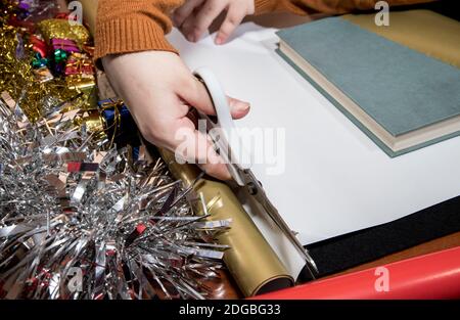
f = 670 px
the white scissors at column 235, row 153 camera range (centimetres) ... 54
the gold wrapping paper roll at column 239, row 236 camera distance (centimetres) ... 51
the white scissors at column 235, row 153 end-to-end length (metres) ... 0.19
